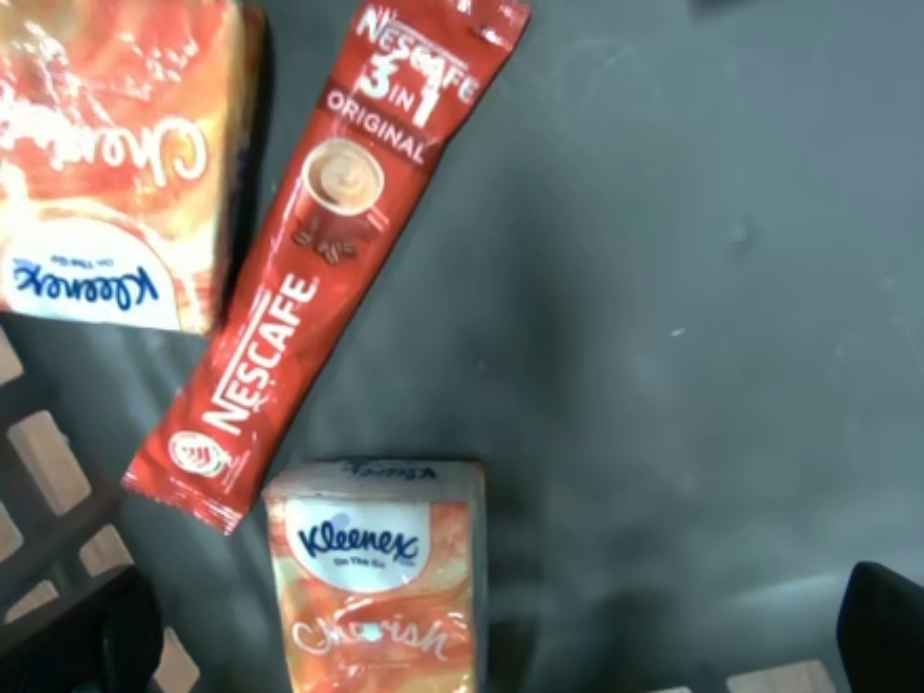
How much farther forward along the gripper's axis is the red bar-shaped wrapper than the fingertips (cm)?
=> 9.5cm
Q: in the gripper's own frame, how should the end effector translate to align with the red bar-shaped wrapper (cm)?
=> Left: 1.3cm; up: 7.2cm
